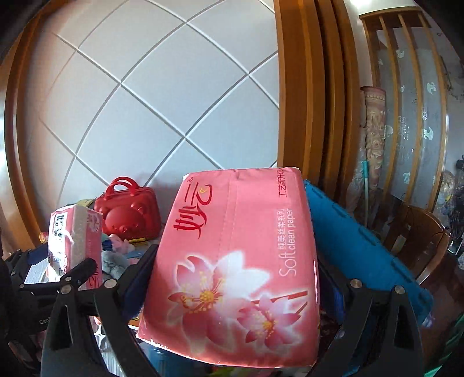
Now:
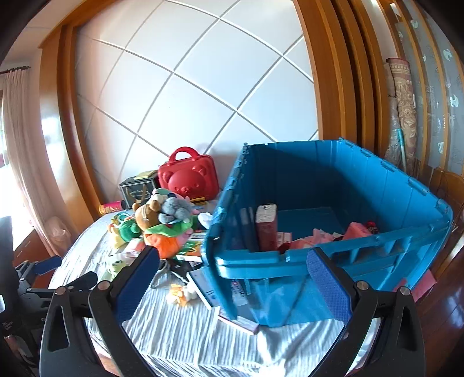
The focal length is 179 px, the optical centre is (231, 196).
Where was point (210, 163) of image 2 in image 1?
[150, 199]
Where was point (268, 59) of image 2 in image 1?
[230, 77]
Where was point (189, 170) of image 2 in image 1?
[128, 207]
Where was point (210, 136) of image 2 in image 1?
[153, 165]
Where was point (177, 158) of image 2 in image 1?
[115, 189]
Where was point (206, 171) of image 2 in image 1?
[146, 209]
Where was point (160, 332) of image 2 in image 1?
out of view
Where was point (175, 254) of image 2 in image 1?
hidden
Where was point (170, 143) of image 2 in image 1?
[109, 170]
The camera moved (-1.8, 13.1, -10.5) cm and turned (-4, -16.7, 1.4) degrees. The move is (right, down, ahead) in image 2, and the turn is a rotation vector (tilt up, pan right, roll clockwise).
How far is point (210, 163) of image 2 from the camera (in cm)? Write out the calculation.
Same point in image 1: (150, 199)
Lens distortion: too large to triangulate
Estimated depth ≈ 86.9 cm
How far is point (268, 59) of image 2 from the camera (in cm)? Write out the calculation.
Same point in image 1: (230, 77)
Lens distortion: too large to triangulate
Estimated depth ≈ 72.7 cm
